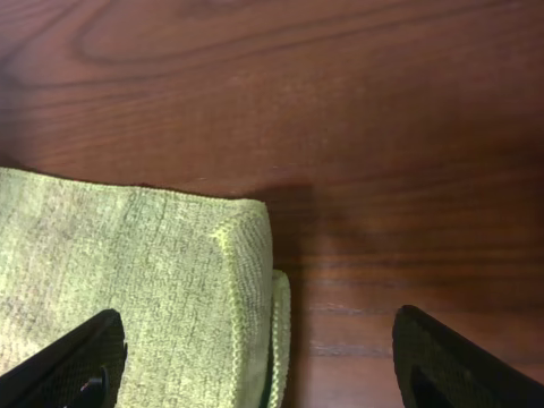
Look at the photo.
Along the camera's viewing axis, the spot at pixel (79, 152) is 23.4 cm out.
The real-world distance between the spot at pixel (128, 332) and the spot at pixel (79, 152) is approximately 12.3 cm.
The spot at pixel (440, 229) lies at roughly 14.7 cm from the camera.
The depth of the spot at pixel (128, 332) is 18.7 cm.
As the crow flies, the spot at pixel (440, 229) to the spot at pixel (227, 40) is 15.1 cm.
Between the spot at pixel (458, 168) and the spot at pixel (495, 162), the distance is 1.3 cm.
When the spot at pixel (458, 168) and the spot at pixel (227, 40) are compared by camera distance, the farther is the spot at pixel (227, 40).
Relative to the camera, the spot at pixel (504, 341) sits at a depth of 13.2 cm.
